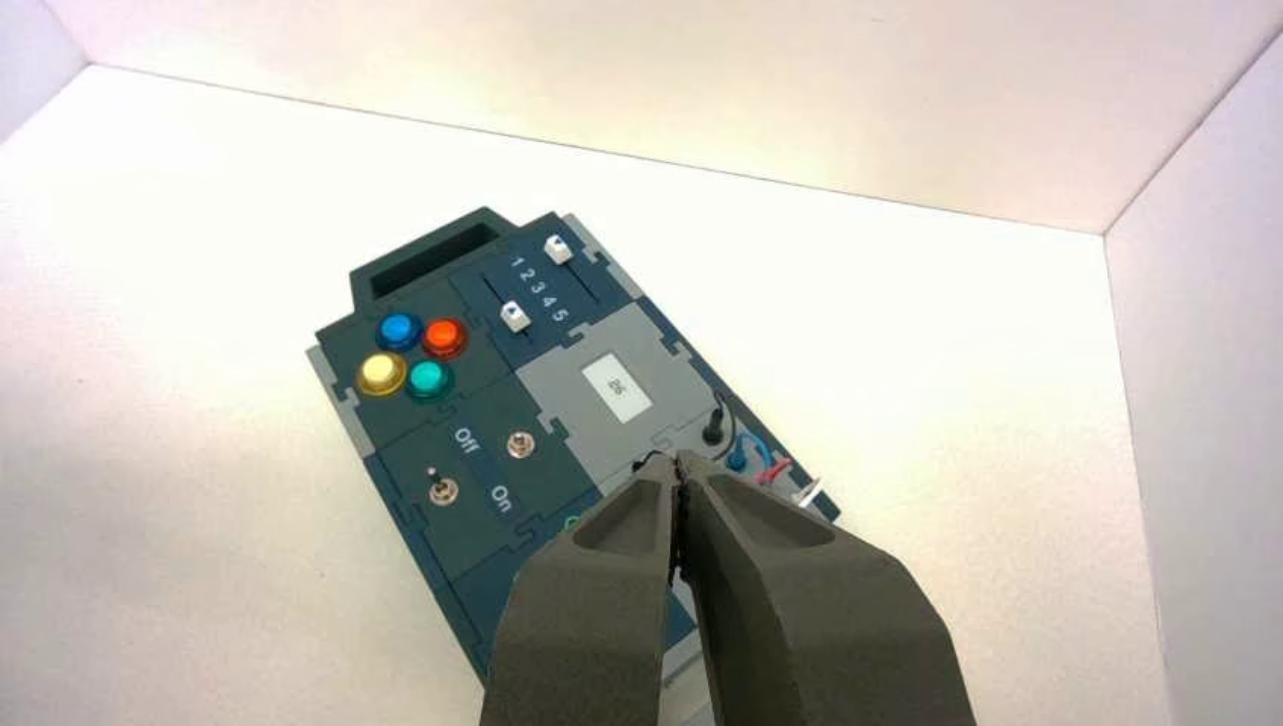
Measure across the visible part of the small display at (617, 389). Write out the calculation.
True span ~ 4.9 cm
Endpoints: (595, 360), (638, 415)
Apparent span = sqrt((638 - 595)**2 + (415 - 360)**2) = 70 px
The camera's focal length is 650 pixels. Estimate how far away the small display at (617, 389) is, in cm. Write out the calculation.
Depth = focal length * true span / apparent span = 650 * 4.9 / 70 = 45.5 cm
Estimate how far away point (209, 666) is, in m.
0.419
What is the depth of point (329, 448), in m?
0.498
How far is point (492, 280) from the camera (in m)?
0.469
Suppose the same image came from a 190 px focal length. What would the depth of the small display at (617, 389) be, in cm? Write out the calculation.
Depth = focal length * true span / apparent span = 190 * 4.9 / 70 = 13.3 cm
